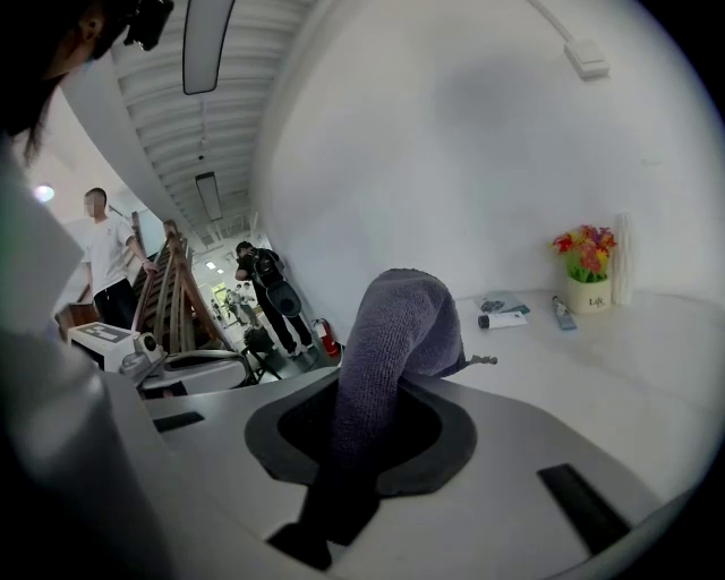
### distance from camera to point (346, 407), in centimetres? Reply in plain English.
Close to 7.6 cm.

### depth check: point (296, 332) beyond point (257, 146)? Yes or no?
Yes

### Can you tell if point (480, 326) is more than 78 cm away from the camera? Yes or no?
No

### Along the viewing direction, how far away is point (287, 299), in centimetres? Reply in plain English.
Its depth is about 203.6 cm.

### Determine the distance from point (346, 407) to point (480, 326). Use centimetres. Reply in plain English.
Looks like 42.3 cm.

